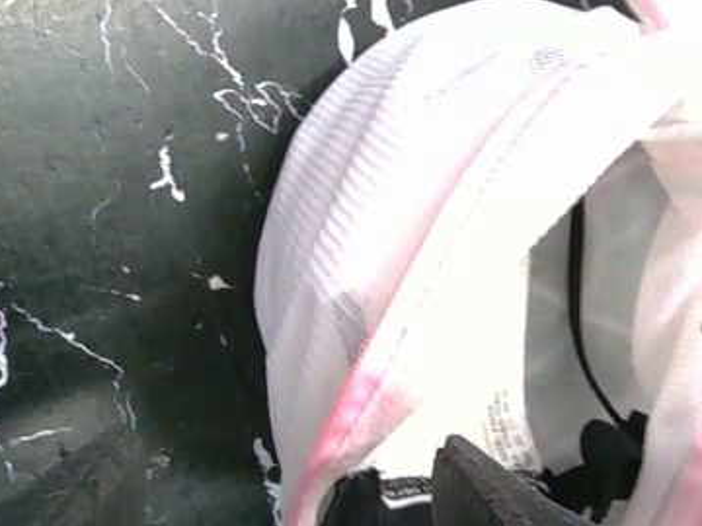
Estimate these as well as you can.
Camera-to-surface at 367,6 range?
0.264 meters

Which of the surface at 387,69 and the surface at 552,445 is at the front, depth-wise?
the surface at 387,69

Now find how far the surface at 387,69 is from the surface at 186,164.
0.072 meters

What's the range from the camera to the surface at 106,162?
0.234 meters

